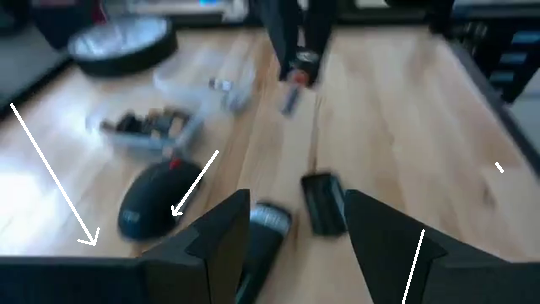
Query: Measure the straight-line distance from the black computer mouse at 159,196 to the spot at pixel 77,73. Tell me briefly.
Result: About 43.1 cm, straight-line.
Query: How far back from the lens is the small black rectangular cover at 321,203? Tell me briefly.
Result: Looks like 27.5 cm.
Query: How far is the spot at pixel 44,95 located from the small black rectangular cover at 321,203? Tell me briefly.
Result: Somewhere around 53.0 cm.
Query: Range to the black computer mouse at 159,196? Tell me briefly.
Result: About 26.9 cm from the camera.
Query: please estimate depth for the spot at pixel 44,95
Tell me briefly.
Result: 48.7 cm, roughly.
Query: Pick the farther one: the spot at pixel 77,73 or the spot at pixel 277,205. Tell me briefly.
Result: The spot at pixel 77,73 is further.
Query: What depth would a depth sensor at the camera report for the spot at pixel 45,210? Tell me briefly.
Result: 30.8 cm.
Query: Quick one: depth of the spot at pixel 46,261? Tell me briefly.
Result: It's 3.5 cm away.
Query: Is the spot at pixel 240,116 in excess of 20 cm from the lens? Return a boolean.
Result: True
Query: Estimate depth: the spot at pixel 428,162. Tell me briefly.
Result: About 31.6 cm.
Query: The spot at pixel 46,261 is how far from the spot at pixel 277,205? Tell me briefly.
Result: Roughly 24.0 cm in a straight line.
